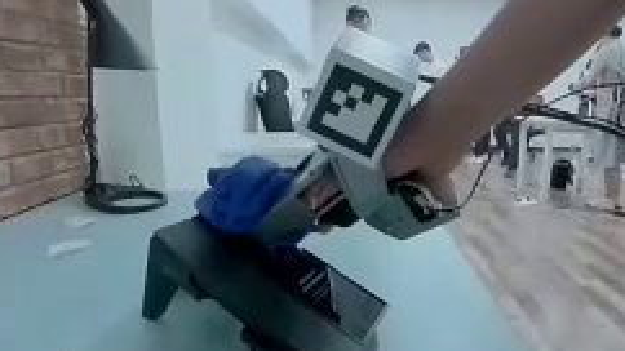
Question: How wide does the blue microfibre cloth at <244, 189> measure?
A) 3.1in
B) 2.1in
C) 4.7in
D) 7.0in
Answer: A

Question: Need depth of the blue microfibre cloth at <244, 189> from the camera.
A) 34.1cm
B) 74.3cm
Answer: A

